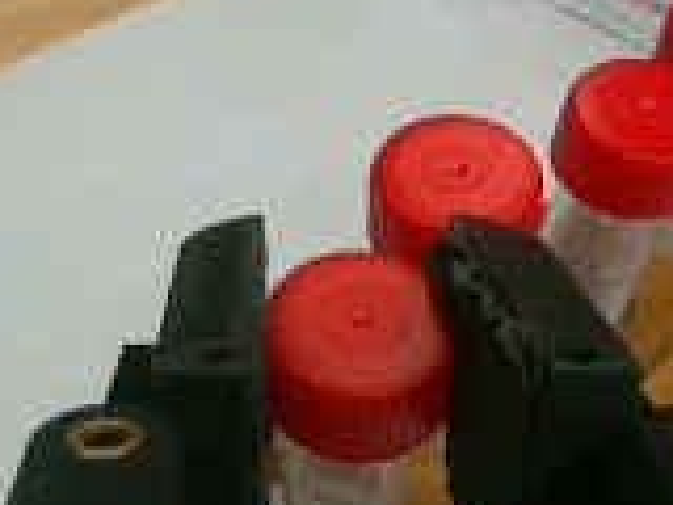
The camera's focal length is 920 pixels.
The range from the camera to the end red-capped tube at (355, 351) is 86 mm.
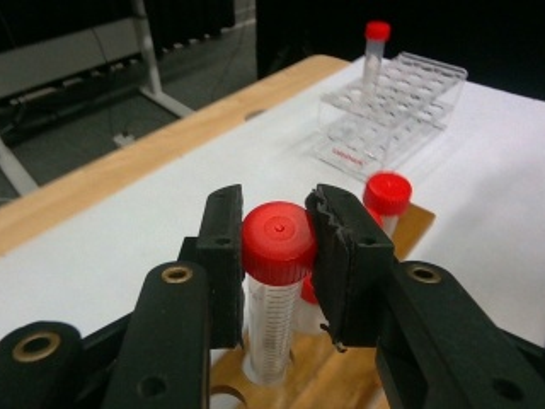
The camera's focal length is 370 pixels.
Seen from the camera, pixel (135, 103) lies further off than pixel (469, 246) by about 1469 mm.
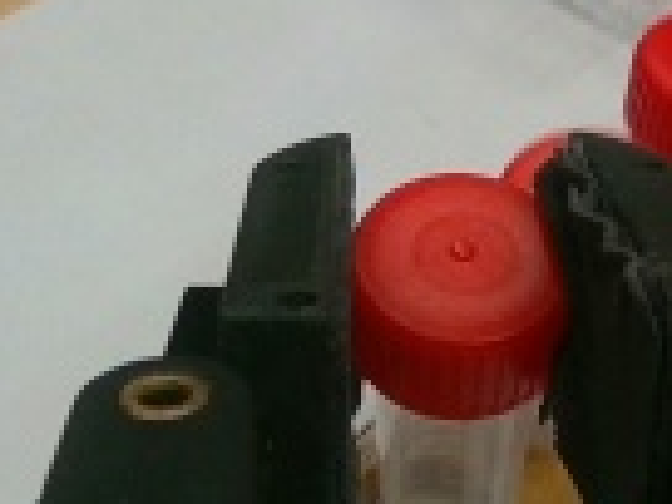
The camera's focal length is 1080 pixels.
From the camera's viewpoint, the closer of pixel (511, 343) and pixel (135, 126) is pixel (511, 343).
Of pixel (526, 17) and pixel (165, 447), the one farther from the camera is pixel (526, 17).
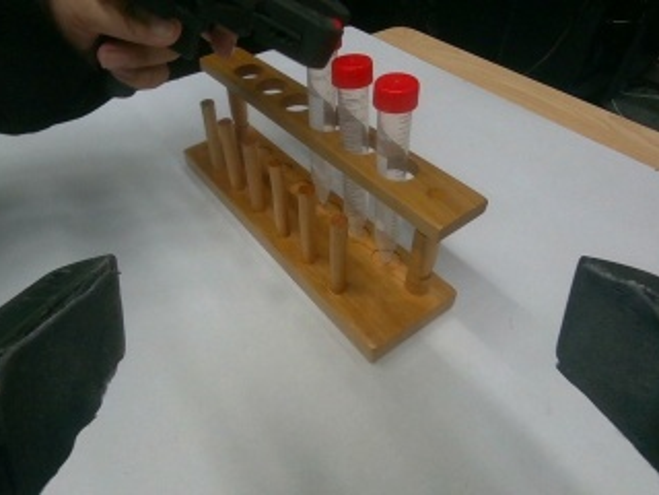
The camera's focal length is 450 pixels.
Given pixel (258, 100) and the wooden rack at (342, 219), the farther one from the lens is pixel (258, 100).
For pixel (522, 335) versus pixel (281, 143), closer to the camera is pixel (522, 335).
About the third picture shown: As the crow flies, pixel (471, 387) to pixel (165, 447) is 30 mm.
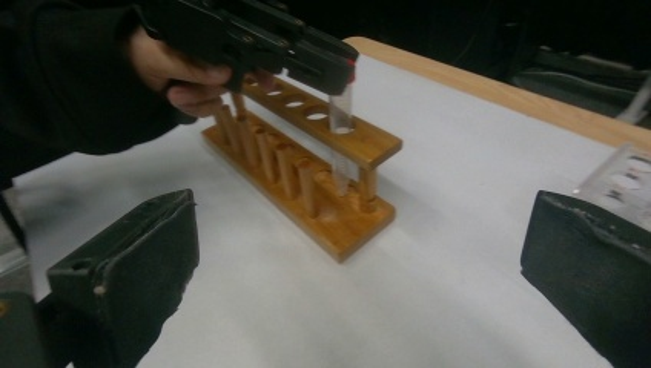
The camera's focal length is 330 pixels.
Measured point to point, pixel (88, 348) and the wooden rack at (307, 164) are 200 mm apart.
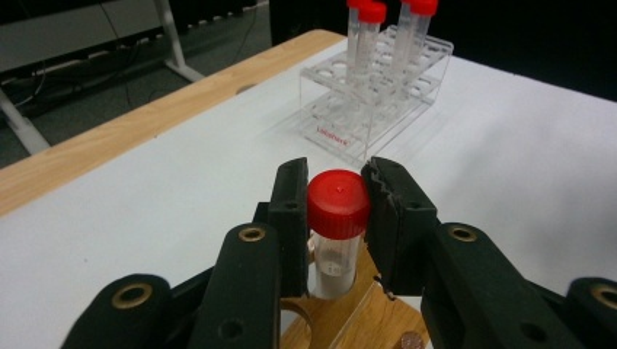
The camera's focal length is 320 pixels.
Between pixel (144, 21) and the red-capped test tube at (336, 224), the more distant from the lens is pixel (144, 21).
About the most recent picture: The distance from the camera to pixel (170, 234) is 243 mm.
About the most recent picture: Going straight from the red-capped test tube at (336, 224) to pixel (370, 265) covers 57 mm.
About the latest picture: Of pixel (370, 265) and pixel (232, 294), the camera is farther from pixel (370, 265).
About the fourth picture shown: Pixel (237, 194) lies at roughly 334 mm from the camera.
